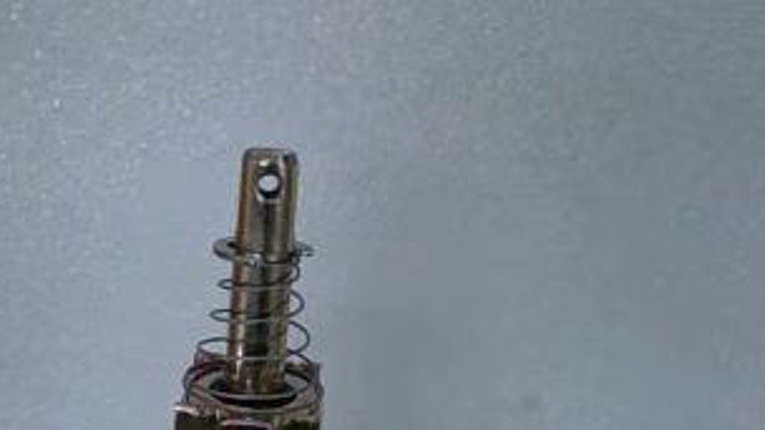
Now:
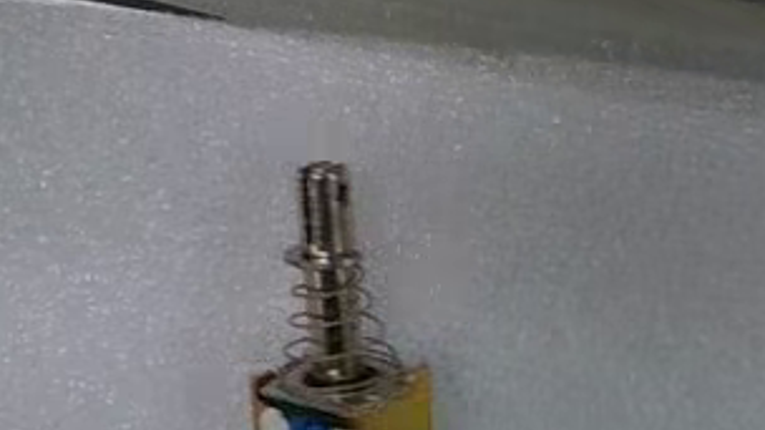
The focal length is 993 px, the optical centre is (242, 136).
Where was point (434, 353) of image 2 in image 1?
[358, 170]
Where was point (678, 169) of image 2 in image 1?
[568, 0]
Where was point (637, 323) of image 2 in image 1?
[535, 136]
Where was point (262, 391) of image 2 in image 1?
moved
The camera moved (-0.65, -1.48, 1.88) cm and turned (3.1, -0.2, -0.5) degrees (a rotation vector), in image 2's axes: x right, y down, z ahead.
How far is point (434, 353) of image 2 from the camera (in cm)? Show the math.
Same point in image 1: (358, 170)
Lens distortion: small
Without the rotation = (358, 170) rotated by (-3.1, 0.2, 0.5) degrees = (361, 225)
Disparity in y = 225 - 353 = -128 px
Pixels from centre = 225 - 136 = 89 px
Depth = (focal length * move down - pixels from centre * move ahead) / disparity = (993 * (-1.48) - 89 * 1.88) / (-128) = (-1469.64 - 167.32) / (-128) = -1636.96 / (-128) = 12.8 cm
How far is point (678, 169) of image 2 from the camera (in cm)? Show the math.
Same point in image 1: (568, 0)
Lens distortion: small
Without the rotation = (568, 0) rotated by (-3.1, 0.2, 0.5) degrees = (571, 57)
Disparity in y = 57 - 169 = -112 px
Pixels from centre = 57 - 136 = -79 px
Depth = (focal length * move down - pixels from centre * move ahead) / disparity = (993 * (-1.48) - (-79) * 1.88) / (-112) = (-1469.64 - (-148.52)) / (-112) = -1321.12 / (-112) = 11.8 cm
